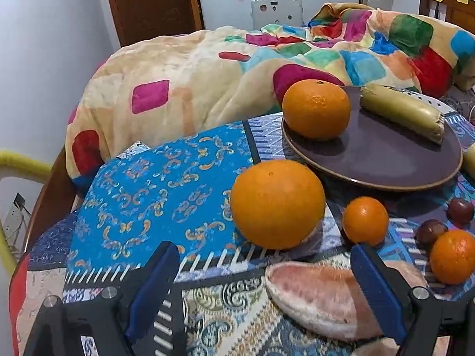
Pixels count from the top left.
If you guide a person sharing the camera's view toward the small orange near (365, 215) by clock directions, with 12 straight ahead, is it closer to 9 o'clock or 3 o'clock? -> 3 o'clock
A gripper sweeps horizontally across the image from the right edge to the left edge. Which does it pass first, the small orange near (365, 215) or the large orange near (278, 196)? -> The small orange
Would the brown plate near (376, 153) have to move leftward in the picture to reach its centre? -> Yes
